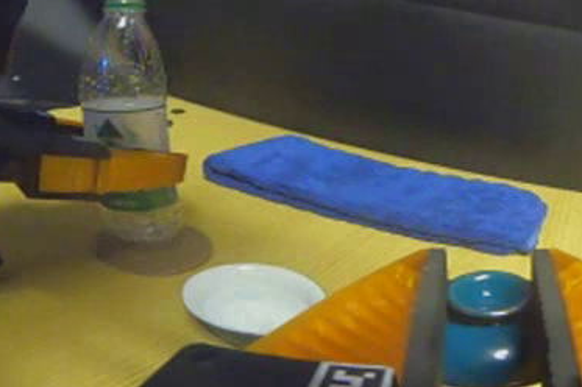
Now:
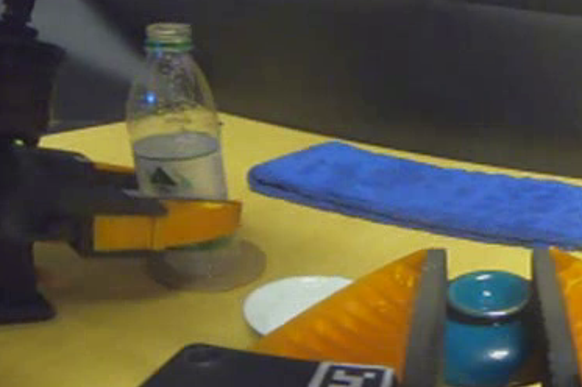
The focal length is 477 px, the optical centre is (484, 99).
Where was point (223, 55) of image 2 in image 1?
[188, 46]
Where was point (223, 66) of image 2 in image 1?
[187, 57]
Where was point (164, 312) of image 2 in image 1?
[113, 288]
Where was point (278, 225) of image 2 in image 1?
[227, 214]
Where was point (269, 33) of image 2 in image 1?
[236, 24]
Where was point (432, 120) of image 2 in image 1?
[387, 119]
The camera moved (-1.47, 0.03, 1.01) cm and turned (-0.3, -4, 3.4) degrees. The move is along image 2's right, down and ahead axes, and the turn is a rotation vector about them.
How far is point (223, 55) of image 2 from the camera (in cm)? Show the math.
Same point in image 1: (188, 46)
Lens distortion: too large to triangulate
Depth by eye ≈ 64.4 cm
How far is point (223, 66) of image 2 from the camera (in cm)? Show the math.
Same point in image 1: (187, 57)
Lens distortion: too large to triangulate
Depth by eye ≈ 65.3 cm
